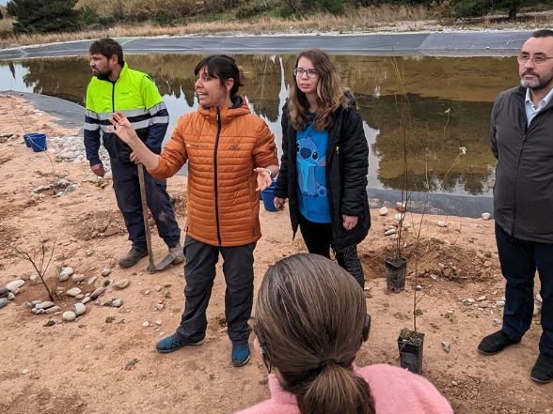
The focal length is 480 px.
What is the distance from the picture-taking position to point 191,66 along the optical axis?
18.2 m

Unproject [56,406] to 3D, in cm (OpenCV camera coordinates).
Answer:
(-125, 112, 294)

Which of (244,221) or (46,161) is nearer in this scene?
(244,221)

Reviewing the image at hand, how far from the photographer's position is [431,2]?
2194 cm

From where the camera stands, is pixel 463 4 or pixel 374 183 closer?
pixel 374 183

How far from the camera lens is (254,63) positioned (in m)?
16.7

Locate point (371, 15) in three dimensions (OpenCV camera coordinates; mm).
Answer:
(4797, -9746, 23267)

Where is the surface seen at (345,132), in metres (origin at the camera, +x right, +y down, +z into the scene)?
(0.41, -0.44, 2.77)

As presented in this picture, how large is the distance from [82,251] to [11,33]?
3447 centimetres

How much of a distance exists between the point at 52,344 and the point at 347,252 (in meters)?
2.12

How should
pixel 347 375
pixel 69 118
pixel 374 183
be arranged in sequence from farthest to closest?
pixel 69 118
pixel 374 183
pixel 347 375

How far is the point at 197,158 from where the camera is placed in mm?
2757

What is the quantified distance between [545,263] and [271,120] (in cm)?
704

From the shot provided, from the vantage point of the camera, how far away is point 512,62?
12627 mm

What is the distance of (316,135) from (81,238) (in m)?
3.08

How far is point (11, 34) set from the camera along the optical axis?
32.3 m

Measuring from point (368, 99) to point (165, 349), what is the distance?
8183 mm

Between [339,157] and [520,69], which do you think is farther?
[339,157]

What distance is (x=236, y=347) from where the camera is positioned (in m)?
3.09

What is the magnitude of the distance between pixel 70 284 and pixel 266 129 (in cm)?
238

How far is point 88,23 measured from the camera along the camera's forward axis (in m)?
33.8

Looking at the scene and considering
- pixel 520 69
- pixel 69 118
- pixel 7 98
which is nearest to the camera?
pixel 520 69

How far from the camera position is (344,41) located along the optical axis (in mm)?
17473
